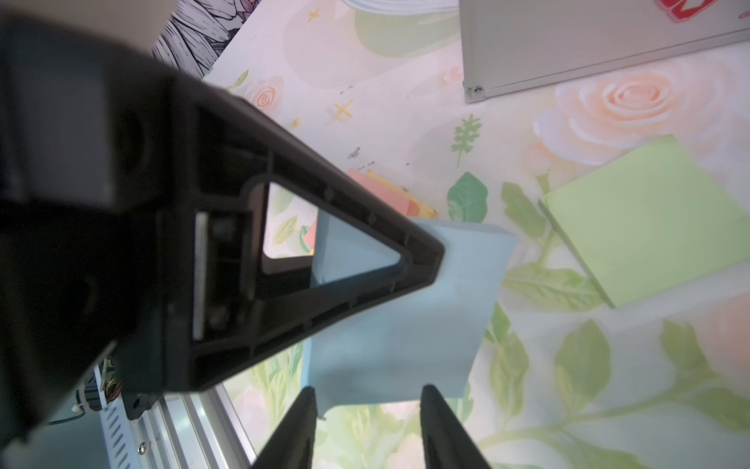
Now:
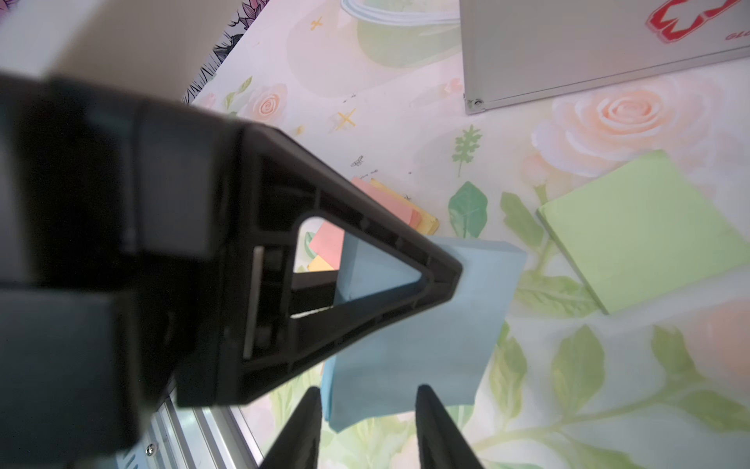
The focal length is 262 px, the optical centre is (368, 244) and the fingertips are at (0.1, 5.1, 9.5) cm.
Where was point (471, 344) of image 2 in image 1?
[459, 334]
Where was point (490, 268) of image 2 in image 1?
[476, 251]
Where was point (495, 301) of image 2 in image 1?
[483, 287]
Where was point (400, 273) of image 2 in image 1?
[379, 255]
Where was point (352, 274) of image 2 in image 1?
[325, 254]
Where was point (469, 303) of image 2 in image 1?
[455, 289]
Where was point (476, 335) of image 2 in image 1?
[463, 324]
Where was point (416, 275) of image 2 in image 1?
[396, 257]
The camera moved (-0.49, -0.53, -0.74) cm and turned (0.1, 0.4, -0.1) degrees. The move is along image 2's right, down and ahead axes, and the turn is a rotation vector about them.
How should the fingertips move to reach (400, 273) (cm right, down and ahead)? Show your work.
In image 1: (379, 255)
Lens distortion: small, but non-square pixels can throw off triangulation
Depth ~ 10.1 cm
Right of the camera = (x - centre x) * depth / focal length = (400 - 368) * 10.1 / 262 = 1.2 cm
Down from the camera = (y - centre y) * depth / focal length = (273 - 244) * 10.1 / 262 = 1.1 cm
Offset = (right, down, depth) - fingertips = (1.2, 1.1, 10.1) - (0.1, 5.1, 9.5) = (1.1, -4.0, 0.6) cm
Is that point where the fingertips would close? no
